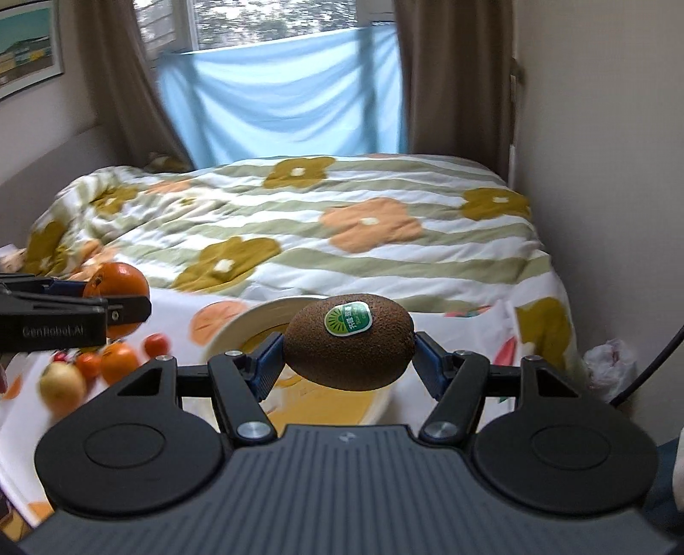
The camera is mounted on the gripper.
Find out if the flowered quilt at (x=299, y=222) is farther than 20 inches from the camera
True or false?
true
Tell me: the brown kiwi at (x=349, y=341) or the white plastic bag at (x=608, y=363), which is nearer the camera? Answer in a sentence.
Of the brown kiwi at (x=349, y=341) and the white plastic bag at (x=608, y=363), the one in front from the camera's view is the brown kiwi.
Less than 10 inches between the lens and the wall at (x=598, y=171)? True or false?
false
